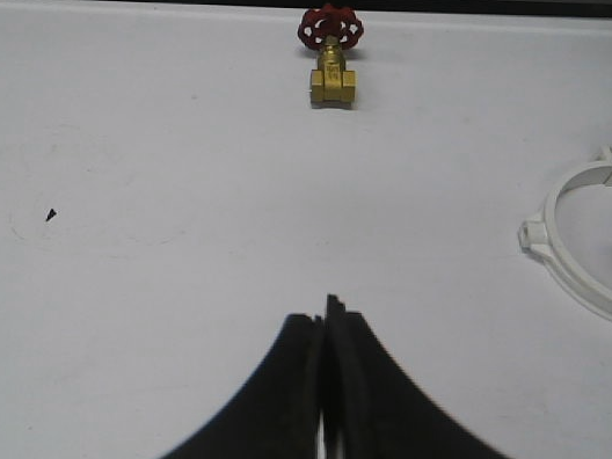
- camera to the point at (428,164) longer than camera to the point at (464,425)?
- Yep
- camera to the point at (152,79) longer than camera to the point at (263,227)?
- Yep
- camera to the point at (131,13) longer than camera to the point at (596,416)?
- Yep
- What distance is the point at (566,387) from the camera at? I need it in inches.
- 12.8 in
